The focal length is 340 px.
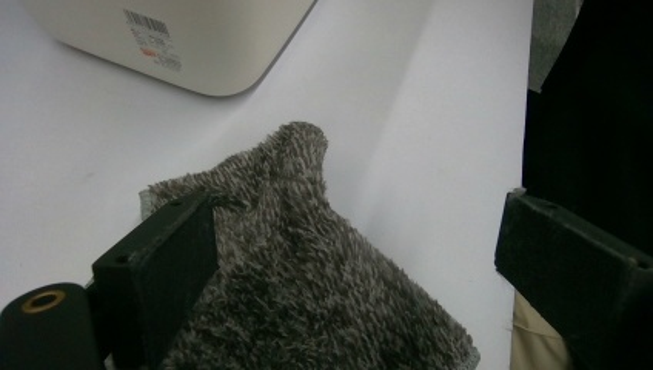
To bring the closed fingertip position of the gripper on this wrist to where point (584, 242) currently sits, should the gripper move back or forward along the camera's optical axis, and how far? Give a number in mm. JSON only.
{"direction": "back", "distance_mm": 43}

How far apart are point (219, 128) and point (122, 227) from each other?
0.083 m

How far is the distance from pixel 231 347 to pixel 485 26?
318 mm

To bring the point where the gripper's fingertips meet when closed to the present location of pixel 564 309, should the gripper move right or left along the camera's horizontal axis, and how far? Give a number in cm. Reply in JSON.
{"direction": "right", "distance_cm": 4.5}

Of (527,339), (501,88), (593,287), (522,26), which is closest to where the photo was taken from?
(593,287)

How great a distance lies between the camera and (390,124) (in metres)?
0.236

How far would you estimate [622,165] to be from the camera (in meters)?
0.293

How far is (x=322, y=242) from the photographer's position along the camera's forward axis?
116mm

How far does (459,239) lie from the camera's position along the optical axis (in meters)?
0.201

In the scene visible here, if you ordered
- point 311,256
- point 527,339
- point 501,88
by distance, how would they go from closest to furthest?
point 311,256 → point 527,339 → point 501,88

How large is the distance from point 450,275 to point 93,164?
0.735 feet

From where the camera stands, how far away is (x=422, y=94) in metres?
0.252

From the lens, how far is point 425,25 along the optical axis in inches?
11.37

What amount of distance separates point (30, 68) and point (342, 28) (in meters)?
0.232

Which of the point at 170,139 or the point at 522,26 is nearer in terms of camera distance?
the point at 170,139

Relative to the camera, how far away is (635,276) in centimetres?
6.1

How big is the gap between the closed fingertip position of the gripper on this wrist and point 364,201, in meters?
0.094

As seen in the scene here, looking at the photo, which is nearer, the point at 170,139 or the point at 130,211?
the point at 130,211

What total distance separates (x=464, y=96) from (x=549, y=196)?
13.7cm

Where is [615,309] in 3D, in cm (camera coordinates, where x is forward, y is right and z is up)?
(6.5, 5.6, -2.4)

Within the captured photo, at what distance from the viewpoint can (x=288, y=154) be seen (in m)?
0.149

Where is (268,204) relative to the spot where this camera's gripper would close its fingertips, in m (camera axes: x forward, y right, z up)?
(0.019, -0.033, 0.000)

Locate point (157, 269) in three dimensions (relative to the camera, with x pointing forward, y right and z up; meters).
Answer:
(0.066, -0.033, -0.017)

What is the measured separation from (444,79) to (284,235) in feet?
0.660

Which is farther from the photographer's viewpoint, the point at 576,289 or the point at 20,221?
the point at 20,221

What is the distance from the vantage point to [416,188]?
214 millimetres

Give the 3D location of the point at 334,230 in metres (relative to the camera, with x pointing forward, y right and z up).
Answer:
(0.119, 0.003, -0.016)
